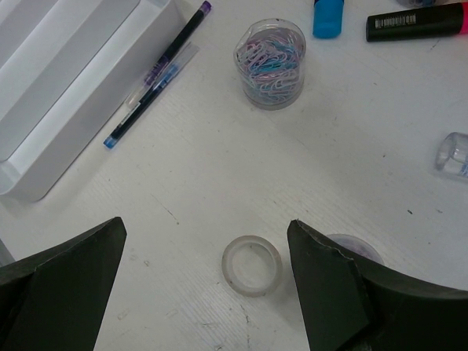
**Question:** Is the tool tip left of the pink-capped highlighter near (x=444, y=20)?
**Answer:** yes

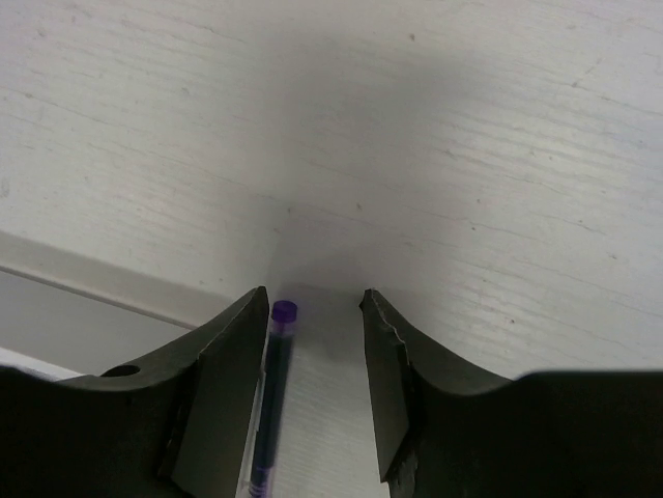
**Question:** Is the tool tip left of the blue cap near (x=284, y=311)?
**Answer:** no

